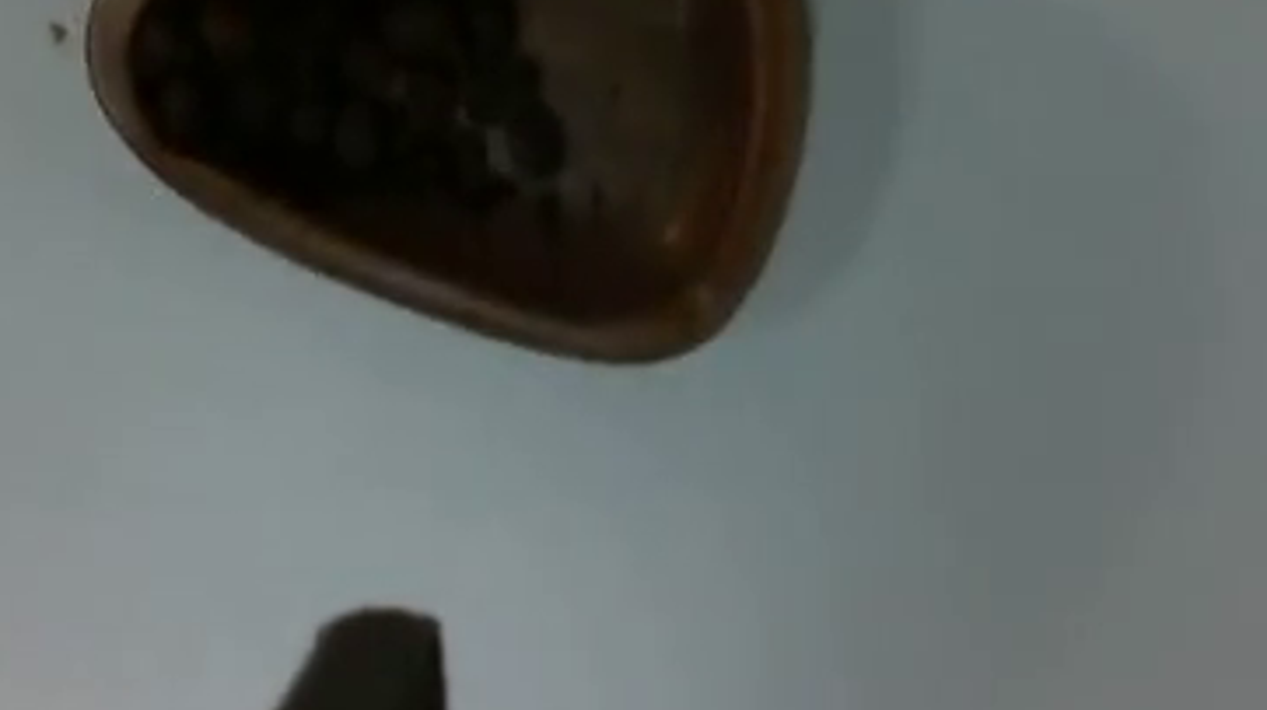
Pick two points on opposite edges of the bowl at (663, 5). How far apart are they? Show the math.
Physical span ≈ 9.4 cm
Edges: (92, 76), (806, 76)
Span in the image = 806 − 92 = 714 px
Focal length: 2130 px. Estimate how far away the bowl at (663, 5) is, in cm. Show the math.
Distance = focal length × physical span / span in the image = 2130 × 9.4 / 714 = 28.0 cm
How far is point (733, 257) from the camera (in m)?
0.28
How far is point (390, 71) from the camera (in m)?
0.29
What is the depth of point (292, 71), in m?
0.29
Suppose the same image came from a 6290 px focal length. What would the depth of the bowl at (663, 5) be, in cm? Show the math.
Distance = focal length × physical span / span in the image = 6290 × 9.4 / 714 = 82.8 cm
